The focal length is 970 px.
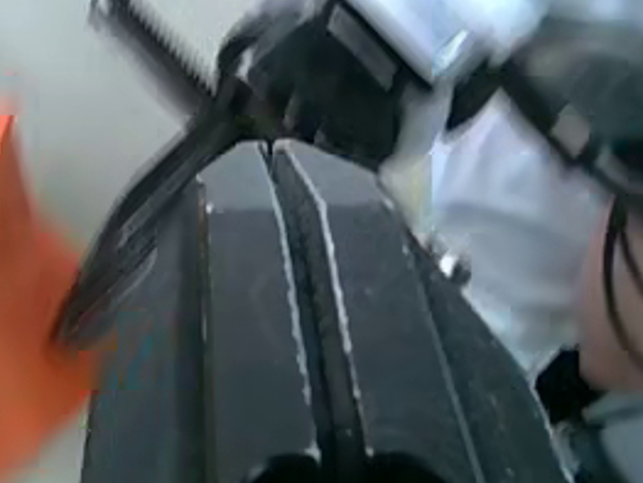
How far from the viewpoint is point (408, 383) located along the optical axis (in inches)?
2.58

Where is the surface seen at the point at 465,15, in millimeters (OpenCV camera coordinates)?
(33, -52, 222)

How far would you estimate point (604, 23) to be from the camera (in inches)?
11.32

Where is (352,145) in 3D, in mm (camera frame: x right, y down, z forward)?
(7, -24, 239)

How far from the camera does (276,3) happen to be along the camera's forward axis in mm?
249

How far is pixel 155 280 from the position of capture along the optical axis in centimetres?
7.3

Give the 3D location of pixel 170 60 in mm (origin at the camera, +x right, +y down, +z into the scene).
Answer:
(-40, -49, 254)

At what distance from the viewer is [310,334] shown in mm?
69

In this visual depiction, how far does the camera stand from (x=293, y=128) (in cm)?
23.9

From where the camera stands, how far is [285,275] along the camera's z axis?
70 mm

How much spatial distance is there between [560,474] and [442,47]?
0.17 meters

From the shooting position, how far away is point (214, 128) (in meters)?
0.25

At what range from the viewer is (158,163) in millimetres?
244
